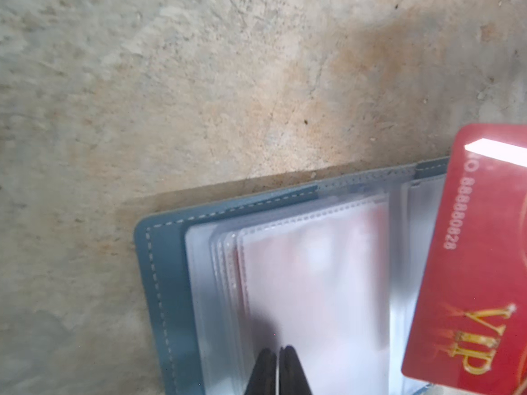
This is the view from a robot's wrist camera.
depth from camera for the open slate-blue card holder near x=164, y=286
Report lengths in mm. Roughly is fine. Just the number.
87
Does the robot need to move its hand up or down, as its camera sees things, to point at the glossy red card near x=515, y=268?
up
Based on this wrist cam shot, is the glossy red card near x=515, y=268 left of where the TCP is now?
Nope
Let me know the depth of the glossy red card near x=515, y=268. Report lengths in mm. Roughly is fine. Just the number.
81
Would you say the open slate-blue card holder near x=164, y=286 is left or right of the gripper?
left
In the gripper frame, how far must I translate up or down so I'm aligned with the open slate-blue card holder near x=164, y=286? Report lengths in mm. Roughly is fine. Just the number. Use signs: + is up.
25
